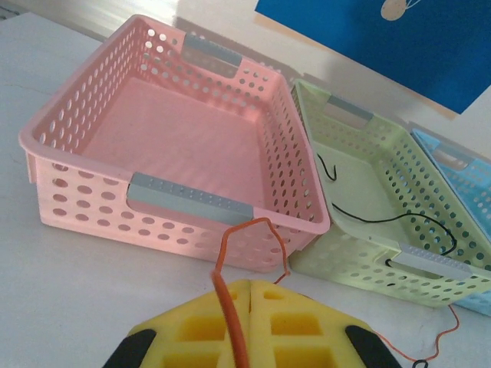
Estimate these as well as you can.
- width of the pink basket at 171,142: 8.3 inches
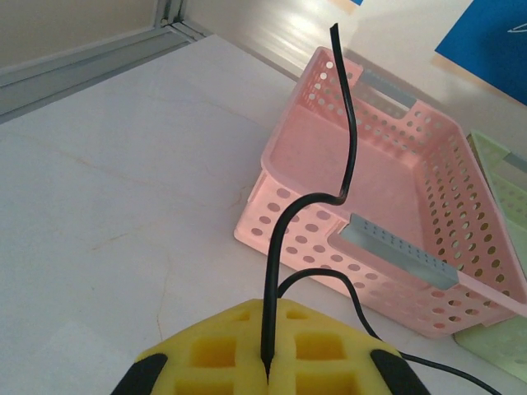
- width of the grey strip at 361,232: 0.6 inches
